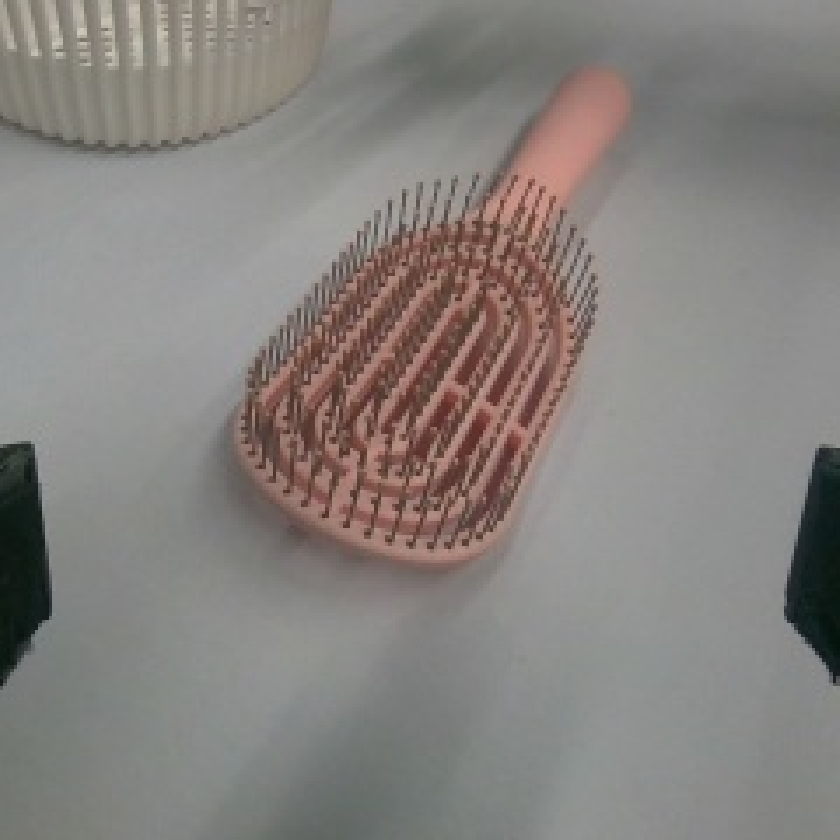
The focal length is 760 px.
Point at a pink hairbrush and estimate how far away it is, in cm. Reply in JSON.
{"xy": [407, 376], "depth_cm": 19.7}
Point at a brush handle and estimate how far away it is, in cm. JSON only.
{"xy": [579, 124], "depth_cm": 26.3}
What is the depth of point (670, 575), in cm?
18.7
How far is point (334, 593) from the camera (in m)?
0.173
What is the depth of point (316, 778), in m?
0.149
